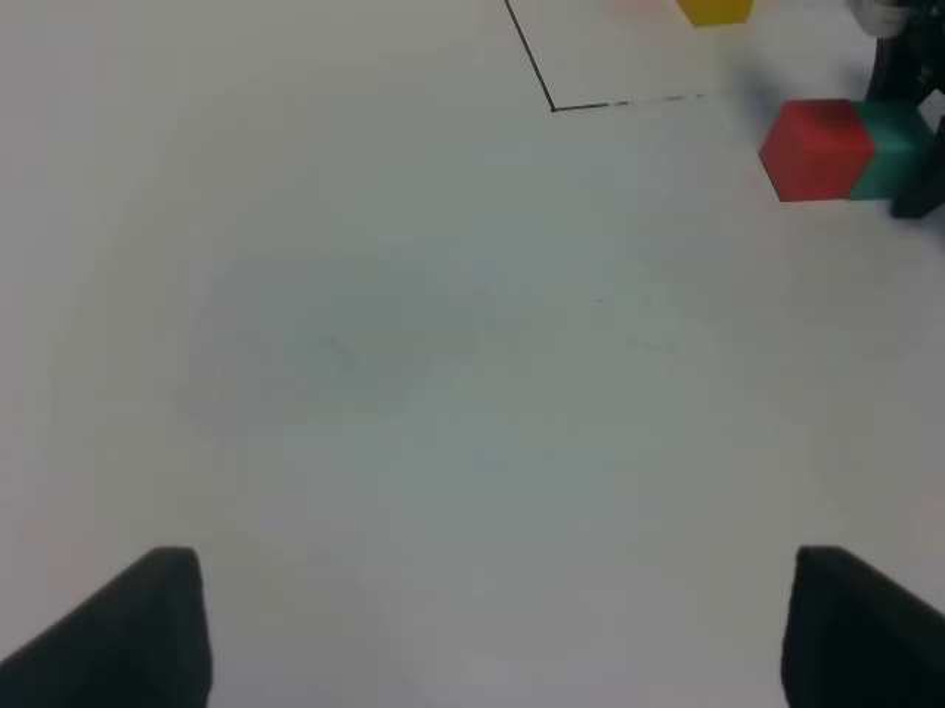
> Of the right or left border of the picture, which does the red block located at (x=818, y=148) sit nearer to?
right
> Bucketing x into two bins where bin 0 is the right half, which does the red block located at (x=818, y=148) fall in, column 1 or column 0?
column 0
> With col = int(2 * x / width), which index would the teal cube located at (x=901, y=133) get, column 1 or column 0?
column 1
